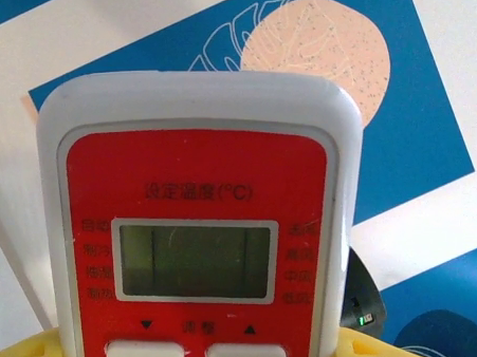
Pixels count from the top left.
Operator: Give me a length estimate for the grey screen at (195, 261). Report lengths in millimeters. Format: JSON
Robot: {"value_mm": 26}
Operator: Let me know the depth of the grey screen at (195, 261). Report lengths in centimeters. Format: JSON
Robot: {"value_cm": 7.3}
